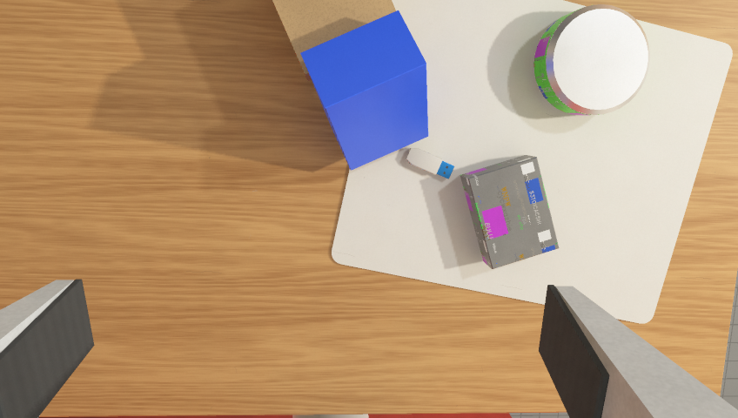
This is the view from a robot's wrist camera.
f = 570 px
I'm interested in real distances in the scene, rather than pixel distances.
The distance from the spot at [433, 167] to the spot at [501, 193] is 5.9 cm.
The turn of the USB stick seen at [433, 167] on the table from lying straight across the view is 24°.
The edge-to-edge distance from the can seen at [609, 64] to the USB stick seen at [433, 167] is 9.4 cm.
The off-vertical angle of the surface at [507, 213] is 90°.
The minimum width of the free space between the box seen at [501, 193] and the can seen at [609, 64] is 4.6 cm.
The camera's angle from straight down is 10°.
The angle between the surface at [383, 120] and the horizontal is 62°.
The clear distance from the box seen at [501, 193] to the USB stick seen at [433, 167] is 0.9 cm.
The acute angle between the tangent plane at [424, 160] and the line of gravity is 90°.
